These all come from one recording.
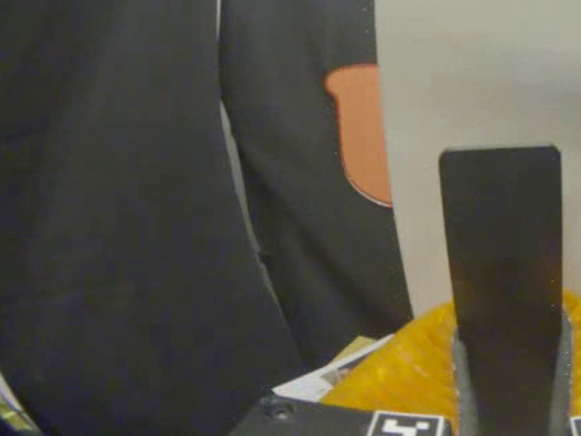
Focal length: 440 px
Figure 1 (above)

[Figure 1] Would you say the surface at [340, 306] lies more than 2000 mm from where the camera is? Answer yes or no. no
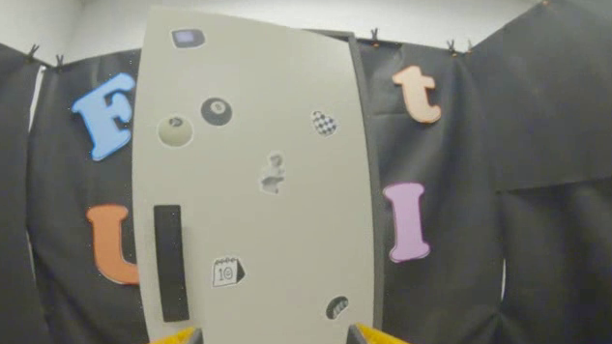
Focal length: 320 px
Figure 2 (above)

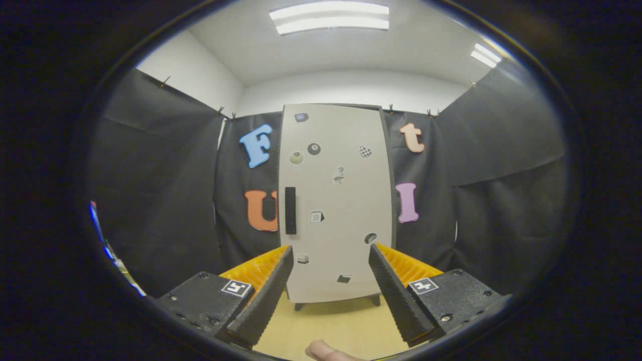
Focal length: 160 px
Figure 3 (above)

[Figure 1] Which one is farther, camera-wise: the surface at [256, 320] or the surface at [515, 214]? surface at [256, 320]
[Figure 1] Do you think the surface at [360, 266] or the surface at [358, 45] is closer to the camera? surface at [358, 45]
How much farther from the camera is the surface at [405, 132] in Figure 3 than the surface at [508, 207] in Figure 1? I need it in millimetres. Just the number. 991
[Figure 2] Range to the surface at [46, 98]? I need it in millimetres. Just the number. 834
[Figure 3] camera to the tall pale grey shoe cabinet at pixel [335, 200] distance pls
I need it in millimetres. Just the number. 400
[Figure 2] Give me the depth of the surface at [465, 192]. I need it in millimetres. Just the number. 1125
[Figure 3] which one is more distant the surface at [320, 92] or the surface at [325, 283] surface at [320, 92]
